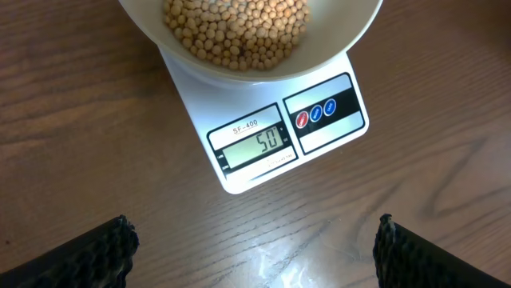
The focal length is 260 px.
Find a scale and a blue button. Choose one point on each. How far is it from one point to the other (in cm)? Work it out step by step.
Scale: pixel (272, 124), depth ≈ 23.1 cm
Blue button: pixel (330, 105), depth ≈ 23.9 cm
Offset across the image ≈ 5.7 cm
Depth offset = 23.9 - 23.1 = 0.8 cm
Distance = √(offset across the image² + depth offset²) = √(5.7² + 0.8²) = 5.8 cm
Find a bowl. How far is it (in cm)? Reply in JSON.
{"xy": [343, 17], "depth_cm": 17.9}
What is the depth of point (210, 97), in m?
0.220
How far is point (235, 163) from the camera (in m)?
0.229
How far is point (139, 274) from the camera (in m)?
0.236
